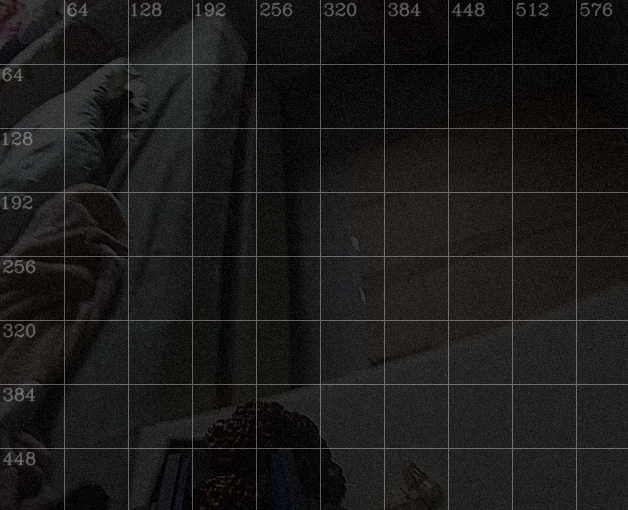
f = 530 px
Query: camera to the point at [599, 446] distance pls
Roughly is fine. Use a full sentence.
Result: The distance from the camera to the point at [599, 446] is 28 cm.
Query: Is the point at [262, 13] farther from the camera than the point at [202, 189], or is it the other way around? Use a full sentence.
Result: Of the point at [262, 13] and the point at [202, 189], the more distant from the viewpoint is the point at [262, 13].
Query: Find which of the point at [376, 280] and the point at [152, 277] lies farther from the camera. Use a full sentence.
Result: Of the point at [376, 280] and the point at [152, 277], the more distant from the viewpoint is the point at [376, 280].
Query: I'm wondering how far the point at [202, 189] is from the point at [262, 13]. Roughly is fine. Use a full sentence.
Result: Between the point at [262, 13] and the point at [202, 189], the distance is 106 cm.
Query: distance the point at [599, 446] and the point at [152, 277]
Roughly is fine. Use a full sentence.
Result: Taking depth into account, the point at [599, 446] and the point at [152, 277] are 54 cm apart.
